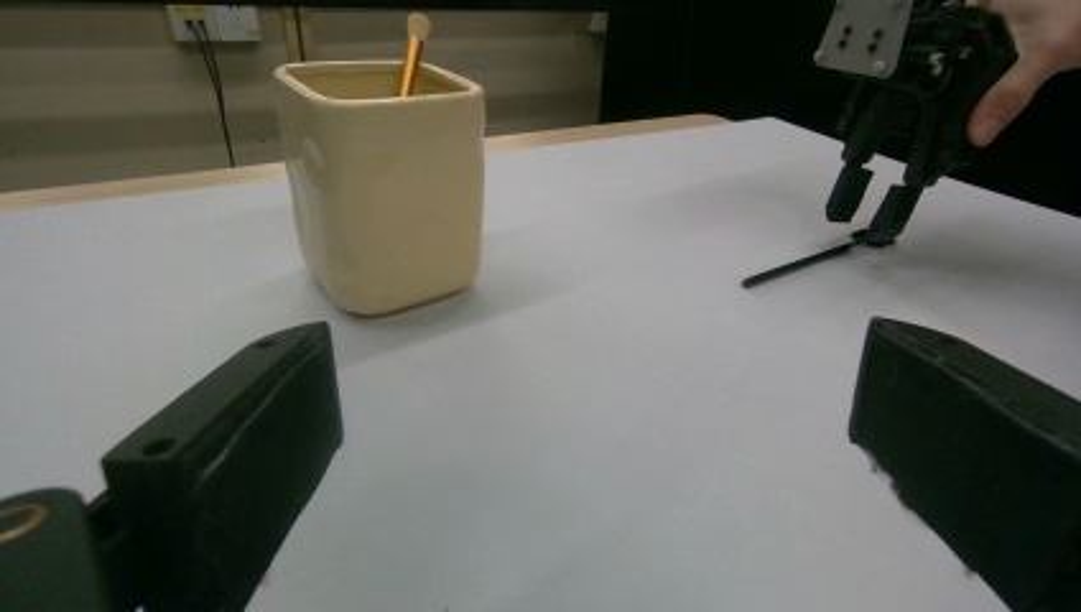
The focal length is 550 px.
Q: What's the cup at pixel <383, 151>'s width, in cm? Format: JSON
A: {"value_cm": 9.5}
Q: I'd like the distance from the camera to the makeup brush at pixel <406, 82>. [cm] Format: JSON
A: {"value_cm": 29.5}
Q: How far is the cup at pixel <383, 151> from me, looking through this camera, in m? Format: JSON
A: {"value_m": 0.238}
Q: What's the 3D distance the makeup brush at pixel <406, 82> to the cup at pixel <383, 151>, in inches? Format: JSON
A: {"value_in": 3.0}
